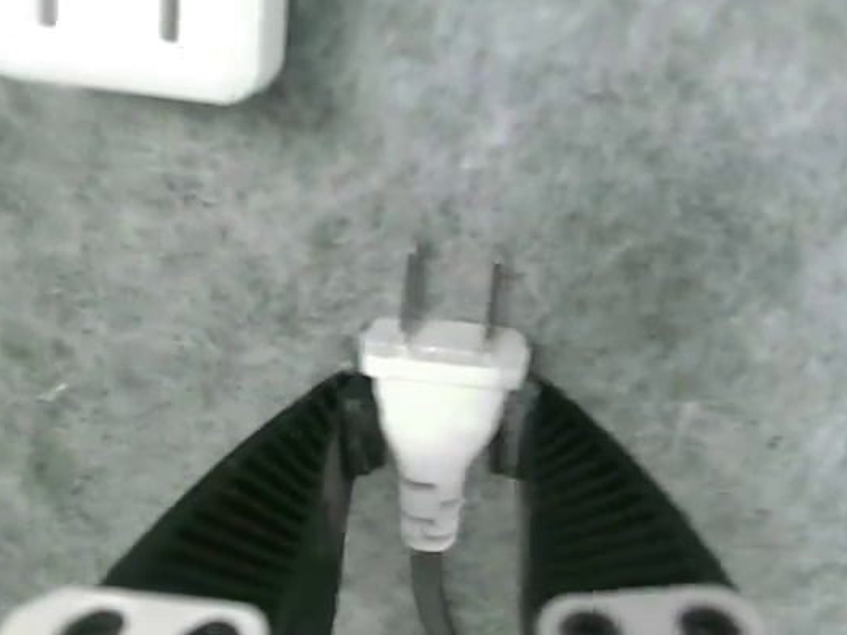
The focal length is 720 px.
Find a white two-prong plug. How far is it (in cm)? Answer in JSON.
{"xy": [445, 375], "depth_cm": 10.7}
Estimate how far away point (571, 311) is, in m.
0.116
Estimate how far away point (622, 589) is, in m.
0.076
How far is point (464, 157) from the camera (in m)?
0.103
